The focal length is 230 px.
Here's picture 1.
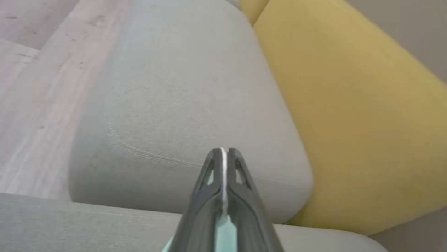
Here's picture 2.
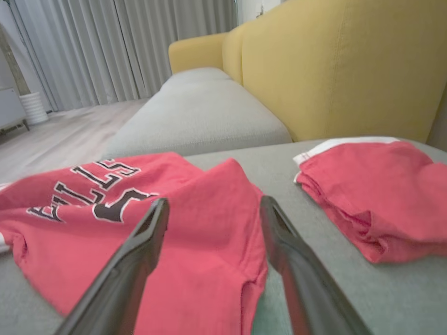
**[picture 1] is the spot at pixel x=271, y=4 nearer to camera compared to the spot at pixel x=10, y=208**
No

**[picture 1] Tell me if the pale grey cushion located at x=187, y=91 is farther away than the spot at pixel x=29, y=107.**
No

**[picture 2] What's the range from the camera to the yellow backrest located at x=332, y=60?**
21 inches or so.

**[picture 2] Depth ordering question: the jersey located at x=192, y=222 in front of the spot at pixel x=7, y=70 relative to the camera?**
Yes

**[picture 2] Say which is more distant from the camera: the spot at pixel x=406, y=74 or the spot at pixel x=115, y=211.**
My answer is the spot at pixel x=406, y=74.

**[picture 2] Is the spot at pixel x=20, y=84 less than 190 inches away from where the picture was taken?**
Yes

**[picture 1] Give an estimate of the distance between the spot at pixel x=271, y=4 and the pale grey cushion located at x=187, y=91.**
Just about 37 inches.

